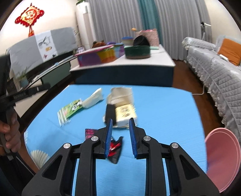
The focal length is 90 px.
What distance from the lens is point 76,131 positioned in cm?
25.5

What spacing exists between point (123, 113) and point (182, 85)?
1.01 metres

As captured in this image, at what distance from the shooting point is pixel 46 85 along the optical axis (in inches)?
6.39

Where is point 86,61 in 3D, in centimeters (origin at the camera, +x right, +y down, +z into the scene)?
(-19.5, -21.7, 47.2)

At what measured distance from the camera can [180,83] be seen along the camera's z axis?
949 millimetres

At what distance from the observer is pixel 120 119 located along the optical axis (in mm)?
225

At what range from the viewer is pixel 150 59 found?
402mm

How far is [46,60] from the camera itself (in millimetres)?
1003

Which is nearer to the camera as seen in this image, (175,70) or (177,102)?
(177,102)

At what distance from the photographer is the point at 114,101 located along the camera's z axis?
286mm

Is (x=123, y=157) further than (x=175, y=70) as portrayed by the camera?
No

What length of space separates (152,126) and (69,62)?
5.288 ft

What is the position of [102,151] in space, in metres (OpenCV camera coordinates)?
(-0.015, 0.042, 0.065)

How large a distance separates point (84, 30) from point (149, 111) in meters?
2.15

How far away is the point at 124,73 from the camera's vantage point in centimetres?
39.9

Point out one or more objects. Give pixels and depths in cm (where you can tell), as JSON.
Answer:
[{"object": "pink bin", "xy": [221, 159]}, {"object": "dark pink-printed scrap", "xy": [89, 133], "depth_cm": 20.3}]

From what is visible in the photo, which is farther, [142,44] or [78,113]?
[142,44]

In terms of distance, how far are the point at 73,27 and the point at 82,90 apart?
6.639ft
